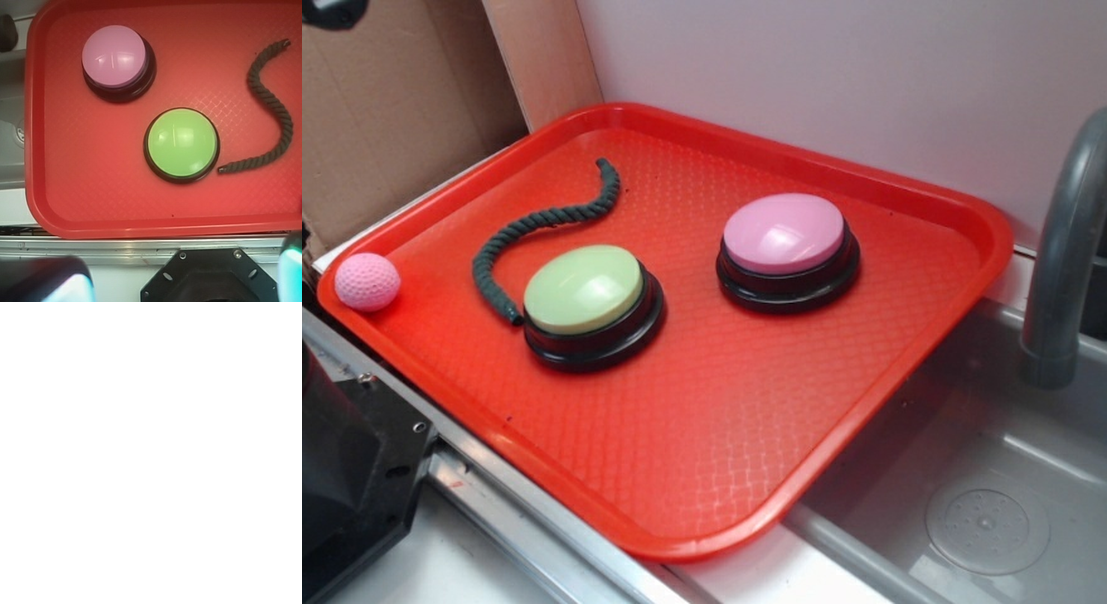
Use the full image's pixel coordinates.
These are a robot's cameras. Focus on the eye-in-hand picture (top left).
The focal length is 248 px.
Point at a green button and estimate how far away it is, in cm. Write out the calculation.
Location: (182, 144)
Edges: (144, 145), (219, 145)
Span in the image = 219 - 144 = 75 px
Physical span ≈ 8.1 cm
Depth = focal length * physical span / span in the image = 248 * 8.1 / 75 = 26.8 cm
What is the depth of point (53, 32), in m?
0.297
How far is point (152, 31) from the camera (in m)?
0.293
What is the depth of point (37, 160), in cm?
29.1
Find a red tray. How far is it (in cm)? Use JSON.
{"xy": [111, 209], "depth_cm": 29.5}
